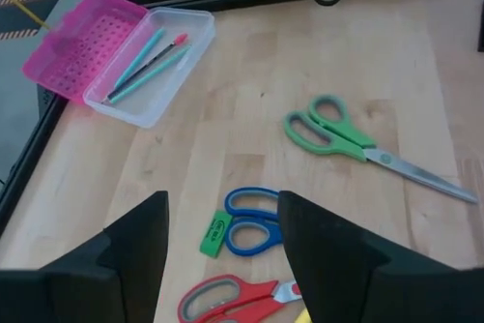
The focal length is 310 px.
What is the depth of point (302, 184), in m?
0.339
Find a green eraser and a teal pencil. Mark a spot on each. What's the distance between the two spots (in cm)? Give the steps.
Green eraser: at (212, 242), depth ≈ 33.1 cm
Teal pencil: at (176, 57), depth ≈ 50.2 cm
Offset across the image ≈ 25.2 cm
Depth offset = 50.2 − 33.1 = 17.1 cm
Distance = √(offset across the image² + depth offset²) = √(25.2² + 17.1²) = 30.5 cm
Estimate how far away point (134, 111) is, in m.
0.470
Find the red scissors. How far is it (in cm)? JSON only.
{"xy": [266, 297], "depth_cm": 28.8}
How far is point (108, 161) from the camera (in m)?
0.440
